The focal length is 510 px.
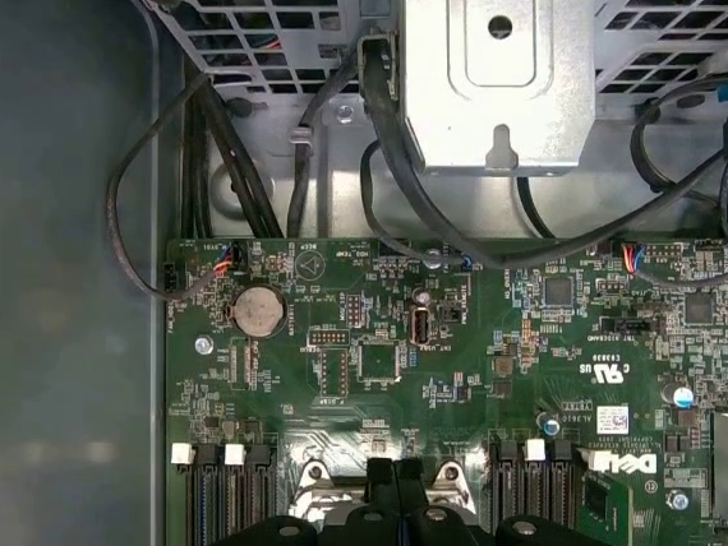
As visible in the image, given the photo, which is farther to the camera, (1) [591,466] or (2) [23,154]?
(1) [591,466]

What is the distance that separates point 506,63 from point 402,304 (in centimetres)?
10.6

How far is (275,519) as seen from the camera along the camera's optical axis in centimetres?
10.9

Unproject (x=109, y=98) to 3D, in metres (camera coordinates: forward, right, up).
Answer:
(0.171, -0.086, 0.059)

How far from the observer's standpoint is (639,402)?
0.672ft

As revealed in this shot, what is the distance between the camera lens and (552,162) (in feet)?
0.42

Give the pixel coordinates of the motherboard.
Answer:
(471, 356)

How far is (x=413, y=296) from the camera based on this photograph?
0.672ft

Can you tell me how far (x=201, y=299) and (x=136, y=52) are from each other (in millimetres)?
97

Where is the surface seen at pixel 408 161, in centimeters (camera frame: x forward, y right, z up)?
(14.2, 1.2, 3.1)

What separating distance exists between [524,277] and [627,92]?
90 millimetres

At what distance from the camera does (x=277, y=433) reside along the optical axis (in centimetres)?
20.7

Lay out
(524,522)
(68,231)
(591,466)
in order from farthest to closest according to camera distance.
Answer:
(591,466) → (68,231) → (524,522)

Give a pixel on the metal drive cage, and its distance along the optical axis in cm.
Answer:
[497,75], 12.8 cm

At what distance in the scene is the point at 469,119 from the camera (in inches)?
5.05

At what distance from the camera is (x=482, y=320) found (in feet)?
0.68

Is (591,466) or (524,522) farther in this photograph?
(591,466)

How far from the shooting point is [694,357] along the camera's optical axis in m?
0.20

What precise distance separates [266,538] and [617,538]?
137 mm
